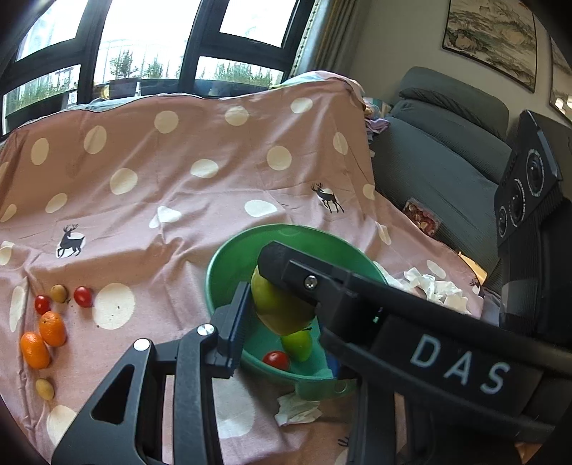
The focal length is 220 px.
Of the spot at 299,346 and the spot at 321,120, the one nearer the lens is the spot at 299,346.
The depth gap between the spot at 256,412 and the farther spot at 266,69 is 974 millimeters.
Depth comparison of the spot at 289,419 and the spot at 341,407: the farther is the spot at 341,407.
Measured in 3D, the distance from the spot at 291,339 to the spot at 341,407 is 97 millimeters.
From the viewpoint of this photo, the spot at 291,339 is 209 millimeters away.
